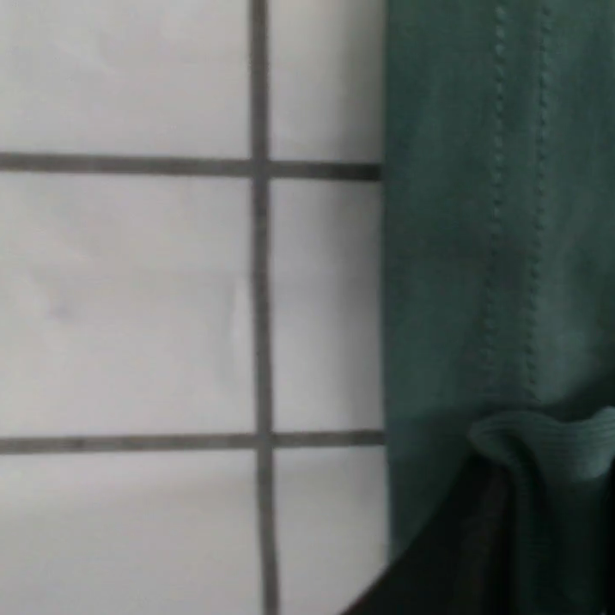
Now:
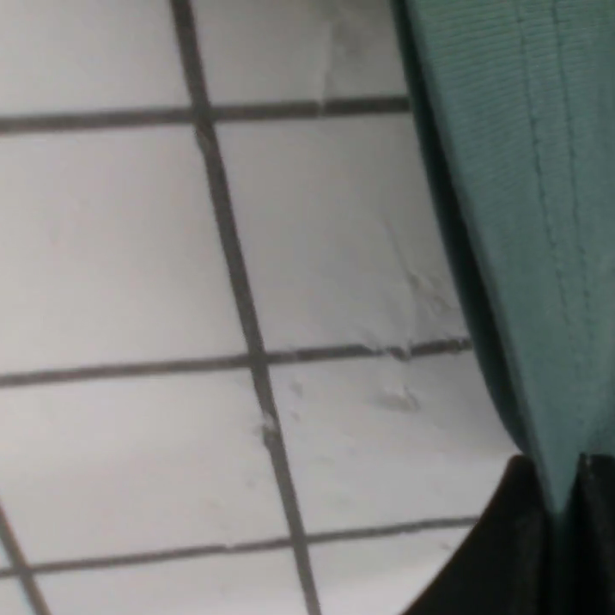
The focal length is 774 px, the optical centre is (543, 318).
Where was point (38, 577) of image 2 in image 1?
out of view
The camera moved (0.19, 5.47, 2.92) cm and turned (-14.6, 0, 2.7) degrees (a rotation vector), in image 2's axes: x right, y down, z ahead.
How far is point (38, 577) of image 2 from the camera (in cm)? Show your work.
In image 1: out of view, so can't triangulate
Depth: about 13.9 cm
